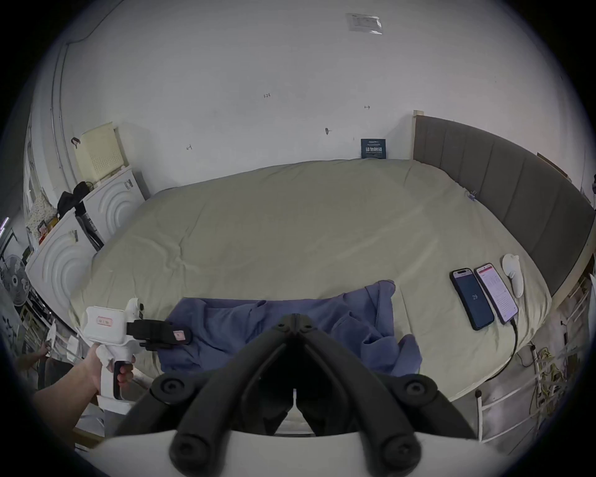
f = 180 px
If I'm looking through this camera, how far away is the point at (311, 278) in cm? Roughly is fine. Digits only.
Answer:
35
Can you tell how far the point at (313, 176) is from the camera in cm? Roughly is fine. Digits only.
Answer:
81
What is the depth value of the point at (293, 293) in cm? Roughly is fine. Digits only.
Answer:
33
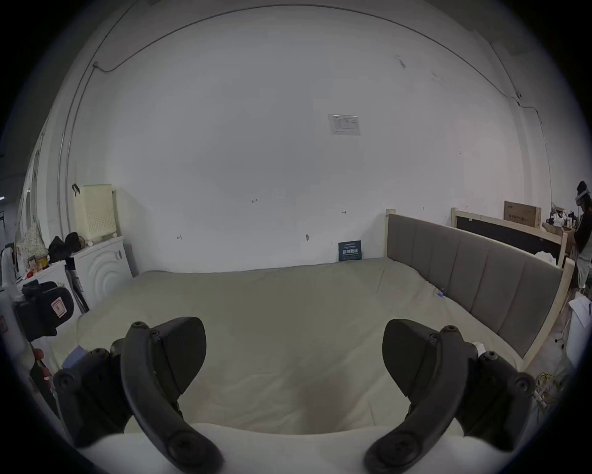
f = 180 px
If I'm looking through this camera, how far away is the point at (399, 275) in cm? Roughly is fine. Digits only.
Answer:
82
Can you tell how far the point at (373, 276) is from the camera in cm? Roughly is fine. Digits only.
Answer:
89
What is the depth value of the point at (347, 174) in cm? Roughly is fine. Digits only.
Answer:
113
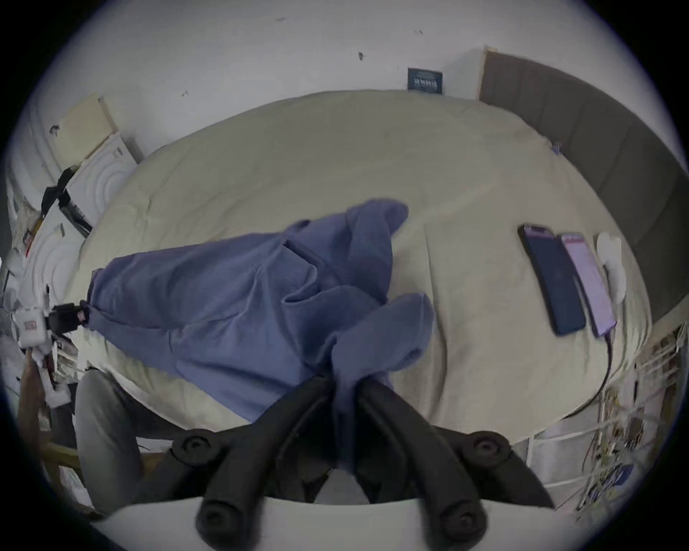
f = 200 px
If I'm looking through this camera, how far away is the point at (493, 240) in cm? Roughly is fine. Digits only.
Answer:
19
Can you tell how far the point at (211, 335) is from the camera in cm? Roughly is fine. Digits only.
Answer:
18
What is the depth value of the point at (479, 412) in cm? Roughly is fine. Digits only.
Answer:
12
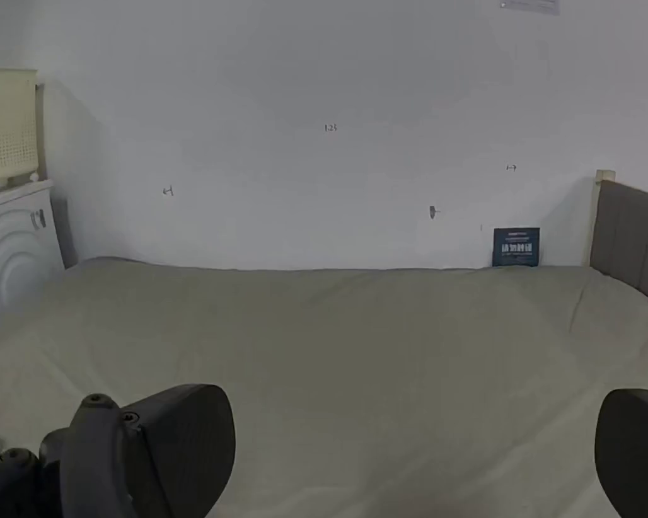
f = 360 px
If I'm looking through this camera, how far away is the point at (558, 165) in cm? Roughly is fine. Digits only.
Answer:
100
Can you tell how far the point at (210, 112) is from the camera in cm? Roughly is fine. Digits only.
Answer:
117
What is the depth value of the point at (471, 59) in cm? Roughly is fine. Digits only.
Answer:
95
